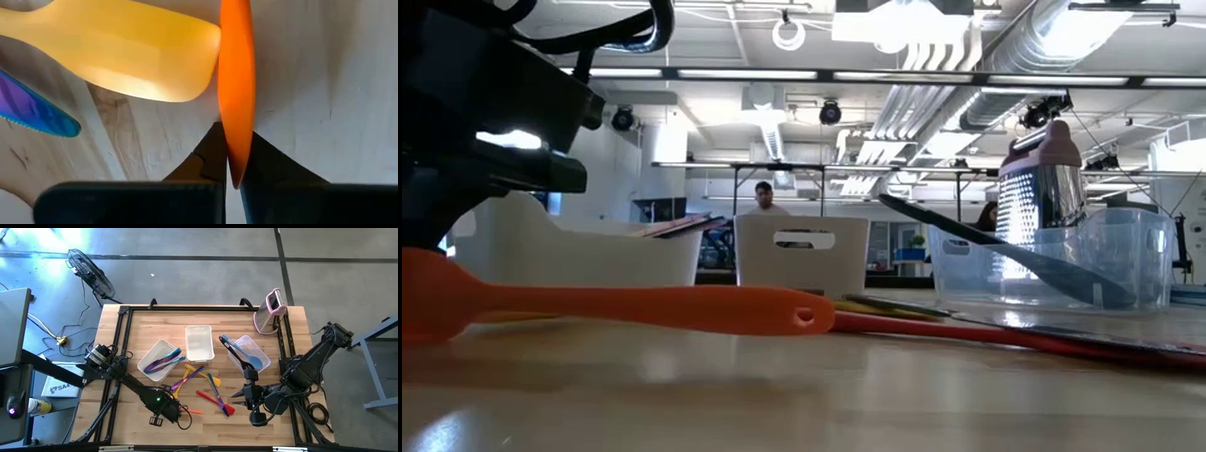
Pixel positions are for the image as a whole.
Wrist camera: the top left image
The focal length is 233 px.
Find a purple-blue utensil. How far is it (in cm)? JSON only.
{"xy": [16, 99], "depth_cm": 8.4}
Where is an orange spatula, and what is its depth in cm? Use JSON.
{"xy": [236, 74], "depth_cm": 7.5}
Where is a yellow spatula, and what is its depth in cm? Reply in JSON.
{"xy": [132, 56], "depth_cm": 7.7}
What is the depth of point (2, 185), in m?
0.111
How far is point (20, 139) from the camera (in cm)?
10.0
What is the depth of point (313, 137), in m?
0.103
